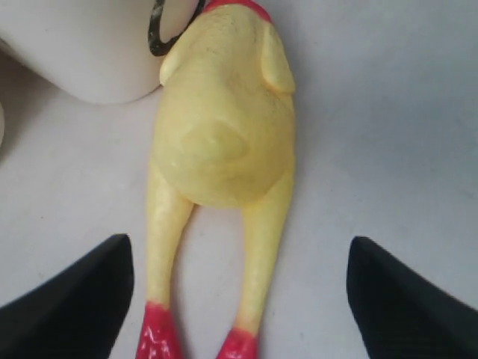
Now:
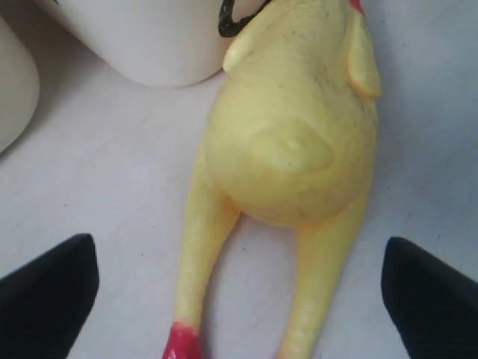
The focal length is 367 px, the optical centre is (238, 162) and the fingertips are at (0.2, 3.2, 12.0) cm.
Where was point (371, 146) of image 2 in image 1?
[285, 135]
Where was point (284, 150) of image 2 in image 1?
[207, 146]
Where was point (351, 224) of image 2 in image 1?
[281, 199]
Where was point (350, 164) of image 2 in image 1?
[264, 150]
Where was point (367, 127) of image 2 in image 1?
[278, 119]
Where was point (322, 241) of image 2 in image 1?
[260, 217]
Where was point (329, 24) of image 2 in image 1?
[240, 37]
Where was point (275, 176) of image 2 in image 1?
[205, 167]
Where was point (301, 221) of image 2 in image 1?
[237, 202]
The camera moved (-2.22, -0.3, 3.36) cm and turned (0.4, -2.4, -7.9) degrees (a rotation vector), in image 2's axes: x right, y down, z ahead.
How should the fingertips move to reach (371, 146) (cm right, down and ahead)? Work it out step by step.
Same point in image 1: (285, 135)
Lens distortion: small
With the camera's turn undone = (285, 135) rotated by (-0.4, 2.4, 7.9) degrees = (304, 145)
Disparity in x = 304 - 371 = -67 px
Pixels from centre = 304 - 238 = 66 px
Depth = (focal length · move right - pixels from centre · move ahead) / disparity = (367 · (-2.22) - 66 · 3.36) / (-67) = (-814.74 - 221.76) / (-67) = -1036.5 / (-67) = 15.5 cm
Right of the camera = (x - centre x) · depth / focal length = (371 - 238) · 15.5 / 367 = 5.6 cm
Down from the camera = (y - centre y) · depth / focal length = (146 - 162) · 15.5 / 367 = -0.7 cm
From the fingertips = (right, down, depth) - fingertips = (5.6, -0.7, 15.5) - (0.2, 3.2, 12.0) = (5.4, -3.9, 3.5) cm
Would the fingertips close on that exact spot? no
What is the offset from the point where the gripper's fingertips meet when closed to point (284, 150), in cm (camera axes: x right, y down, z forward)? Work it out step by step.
Same point in image 1: (207, 146)
Lens distortion: small
With the camera's turn undone = (207, 146) rotated by (-0.4, 2.4, 7.9) degrees = (225, 146)
Disparity in x = 225 - 284 = -59 px
Pixels from centre = 225 - 238 = -13 px
Depth = (focal length · move right - pixels from centre · move ahead) / disparity = (367 · (-2.22) - (-13) · 3.36) / (-59) = (-814.74 - (-43.68)) / (-59) = -771.06 / (-59) = 13.1 cm
Right of the camera = (x - centre x) · depth / focal length = (284 - 238) · 13.1 / 367 = 1.6 cm
Down from the camera = (y - centre y) · depth / focal length = (150 - 162) · 13.1 / 367 = -0.4 cm
From the fingertips = (right, down, depth) - fingertips = (1.6, -0.4, 13.1) - (0.2, 3.2, 12.0) = (1.4, -3.6, 1.1) cm
Would the fingertips close on that exact spot? no
